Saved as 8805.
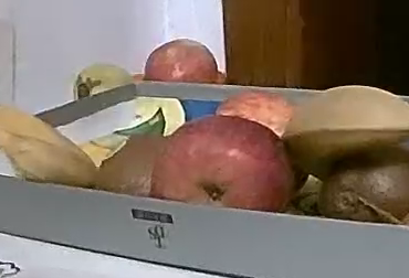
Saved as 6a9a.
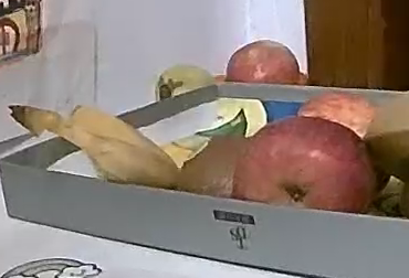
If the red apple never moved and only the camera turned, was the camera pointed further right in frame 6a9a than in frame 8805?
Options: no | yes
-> no
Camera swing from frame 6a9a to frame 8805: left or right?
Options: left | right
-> right
